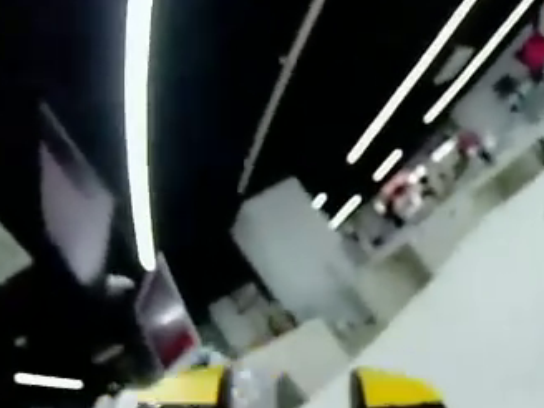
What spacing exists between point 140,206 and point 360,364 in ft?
9.81

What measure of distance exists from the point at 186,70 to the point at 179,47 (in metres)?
0.27

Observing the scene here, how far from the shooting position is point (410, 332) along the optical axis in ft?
1.71

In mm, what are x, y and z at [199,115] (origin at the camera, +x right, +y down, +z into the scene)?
(-716, -876, 3360)

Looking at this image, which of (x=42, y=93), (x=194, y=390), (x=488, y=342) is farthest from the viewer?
(x=42, y=93)

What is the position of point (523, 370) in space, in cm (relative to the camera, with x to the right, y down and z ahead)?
(18.9, 12.6, 19.5)

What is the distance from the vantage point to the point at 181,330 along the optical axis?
0.77 meters

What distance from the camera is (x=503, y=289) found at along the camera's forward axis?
14.54 inches

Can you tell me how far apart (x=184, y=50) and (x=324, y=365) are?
8.267ft

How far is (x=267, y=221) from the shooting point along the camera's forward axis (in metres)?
4.62

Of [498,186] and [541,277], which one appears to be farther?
[498,186]

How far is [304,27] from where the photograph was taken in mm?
2780

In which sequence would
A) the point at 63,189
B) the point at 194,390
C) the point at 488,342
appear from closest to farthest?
1. the point at 194,390
2. the point at 488,342
3. the point at 63,189

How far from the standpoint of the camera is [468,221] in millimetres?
2410

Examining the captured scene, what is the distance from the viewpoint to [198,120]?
341.1 centimetres

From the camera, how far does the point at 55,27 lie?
5.585 feet

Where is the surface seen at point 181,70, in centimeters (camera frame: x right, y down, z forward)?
(-77.2, -113.0, 277.2)

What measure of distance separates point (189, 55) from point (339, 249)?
9.588ft

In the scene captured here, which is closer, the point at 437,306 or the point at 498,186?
the point at 437,306

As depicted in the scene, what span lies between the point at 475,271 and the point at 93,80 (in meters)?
2.56

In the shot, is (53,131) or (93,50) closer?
(53,131)

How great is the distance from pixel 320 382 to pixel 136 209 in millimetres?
2295

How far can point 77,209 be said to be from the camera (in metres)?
0.83
